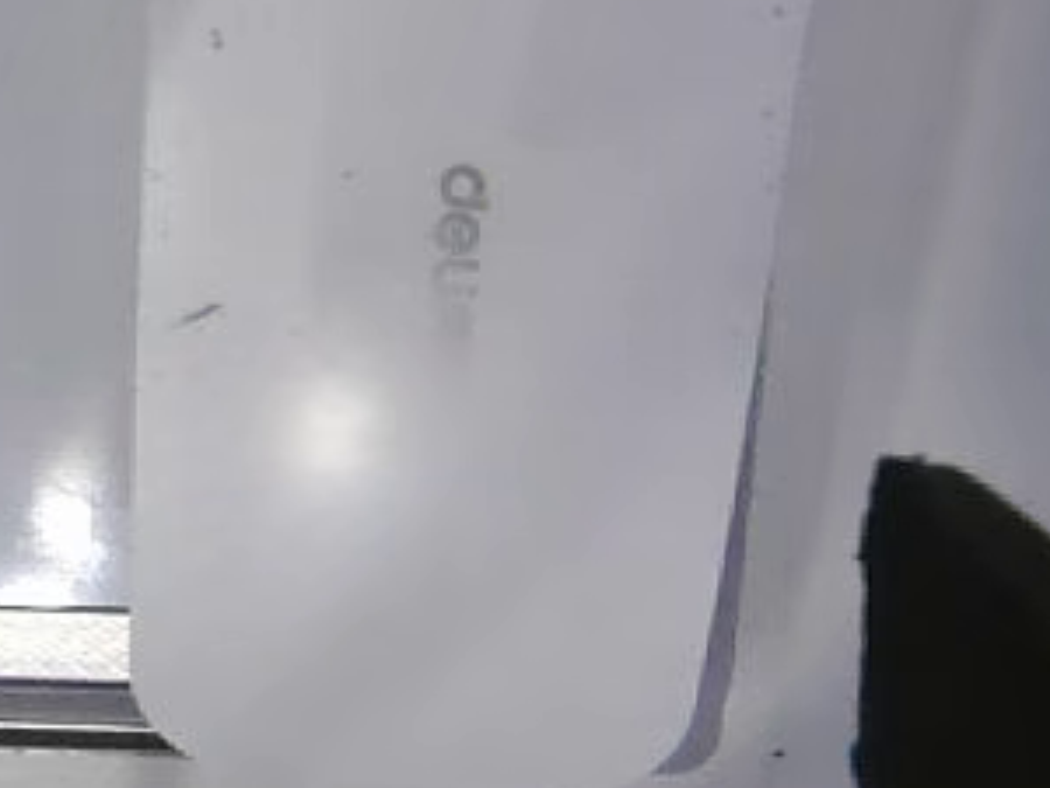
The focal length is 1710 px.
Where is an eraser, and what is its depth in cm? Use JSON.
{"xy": [484, 141], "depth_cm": 16.3}
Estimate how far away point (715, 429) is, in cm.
17.2
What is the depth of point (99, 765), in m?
0.237
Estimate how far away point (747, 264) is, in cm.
16.7
